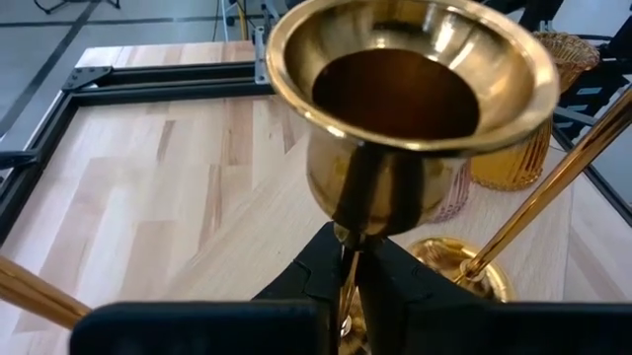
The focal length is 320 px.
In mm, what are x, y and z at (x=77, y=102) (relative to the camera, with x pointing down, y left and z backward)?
(-124, 381, -498)

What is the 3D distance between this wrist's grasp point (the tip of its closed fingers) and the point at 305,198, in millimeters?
110

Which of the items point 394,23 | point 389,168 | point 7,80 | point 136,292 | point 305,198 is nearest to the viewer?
point 389,168

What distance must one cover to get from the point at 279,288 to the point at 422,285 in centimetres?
2.8

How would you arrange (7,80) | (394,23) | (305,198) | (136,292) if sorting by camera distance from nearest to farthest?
(394,23)
(305,198)
(136,292)
(7,80)

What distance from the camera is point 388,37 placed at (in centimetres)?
8.8

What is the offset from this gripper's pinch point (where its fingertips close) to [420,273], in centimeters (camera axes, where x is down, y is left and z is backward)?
(0.1, -1.2, 4.0)

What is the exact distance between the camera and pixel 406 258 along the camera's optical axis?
0.077 metres

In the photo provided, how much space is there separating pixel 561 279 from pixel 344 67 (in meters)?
0.188

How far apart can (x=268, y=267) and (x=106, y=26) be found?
10.111ft

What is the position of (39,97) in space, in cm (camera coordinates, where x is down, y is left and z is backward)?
(-50.8, 170.9, -192.8)

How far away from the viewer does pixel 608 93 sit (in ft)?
1.987

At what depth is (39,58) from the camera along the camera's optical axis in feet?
7.172

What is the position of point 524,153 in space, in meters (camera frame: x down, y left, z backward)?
(-0.019, -0.143, -0.220)

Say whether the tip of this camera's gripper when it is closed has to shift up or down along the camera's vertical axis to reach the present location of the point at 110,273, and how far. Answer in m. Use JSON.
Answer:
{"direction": "down", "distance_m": 0.080}

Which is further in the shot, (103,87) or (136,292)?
(103,87)

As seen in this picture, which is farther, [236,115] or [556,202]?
[236,115]

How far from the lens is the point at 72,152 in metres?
0.441

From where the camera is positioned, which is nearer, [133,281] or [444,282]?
[444,282]

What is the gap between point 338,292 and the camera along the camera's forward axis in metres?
0.067

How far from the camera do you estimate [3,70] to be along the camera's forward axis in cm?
209.0

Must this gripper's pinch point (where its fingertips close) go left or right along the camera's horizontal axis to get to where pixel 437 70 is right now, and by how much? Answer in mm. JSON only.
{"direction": "right", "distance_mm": 23}

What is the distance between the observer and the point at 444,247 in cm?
18.7

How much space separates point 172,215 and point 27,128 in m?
2.011

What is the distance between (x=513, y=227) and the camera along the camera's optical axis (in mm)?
124

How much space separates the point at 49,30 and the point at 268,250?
3.254 metres

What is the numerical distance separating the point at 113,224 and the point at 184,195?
0.277ft
